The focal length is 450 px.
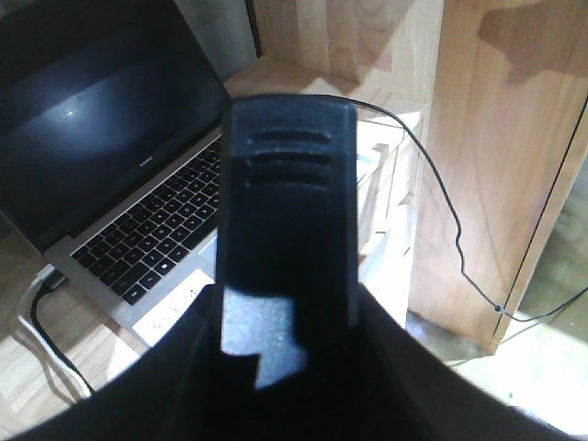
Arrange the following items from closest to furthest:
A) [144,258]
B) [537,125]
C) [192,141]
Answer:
1. [144,258]
2. [192,141]
3. [537,125]

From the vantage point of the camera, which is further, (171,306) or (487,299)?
(487,299)

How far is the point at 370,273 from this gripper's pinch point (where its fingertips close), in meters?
0.624

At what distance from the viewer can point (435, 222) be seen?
0.983 m

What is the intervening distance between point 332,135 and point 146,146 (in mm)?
511

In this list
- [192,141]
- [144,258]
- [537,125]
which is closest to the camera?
[144,258]

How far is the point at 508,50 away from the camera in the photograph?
25.44 inches

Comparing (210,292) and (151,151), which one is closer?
(210,292)

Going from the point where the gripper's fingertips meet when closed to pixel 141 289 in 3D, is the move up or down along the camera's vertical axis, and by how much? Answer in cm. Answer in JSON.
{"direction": "down", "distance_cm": 6.2}

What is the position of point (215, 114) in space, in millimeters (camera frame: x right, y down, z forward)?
(-94, -120, 646)

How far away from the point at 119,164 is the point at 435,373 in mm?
539

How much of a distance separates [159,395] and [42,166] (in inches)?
19.87

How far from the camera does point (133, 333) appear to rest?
0.428m

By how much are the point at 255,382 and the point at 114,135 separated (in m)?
0.513

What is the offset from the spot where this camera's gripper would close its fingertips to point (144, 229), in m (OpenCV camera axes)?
(-0.156, 0.004, 0.400)

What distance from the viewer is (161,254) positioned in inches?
19.29

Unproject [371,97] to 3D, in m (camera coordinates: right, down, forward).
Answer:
(0.127, -0.143, 0.649)

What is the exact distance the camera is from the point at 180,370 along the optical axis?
0.080m

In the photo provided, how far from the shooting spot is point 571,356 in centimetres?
116.3

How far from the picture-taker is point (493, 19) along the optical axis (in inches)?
24.82

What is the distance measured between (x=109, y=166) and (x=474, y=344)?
105.9 centimetres

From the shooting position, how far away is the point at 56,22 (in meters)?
0.509

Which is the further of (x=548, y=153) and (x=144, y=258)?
(x=548, y=153)

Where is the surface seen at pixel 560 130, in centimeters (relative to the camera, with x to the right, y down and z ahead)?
(41.0, -10.1, 67.8)

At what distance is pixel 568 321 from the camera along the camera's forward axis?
4.029ft

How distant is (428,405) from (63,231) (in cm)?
53.2

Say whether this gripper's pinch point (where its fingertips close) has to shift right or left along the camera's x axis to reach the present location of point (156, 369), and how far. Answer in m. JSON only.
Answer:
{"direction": "left", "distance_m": 0.022}
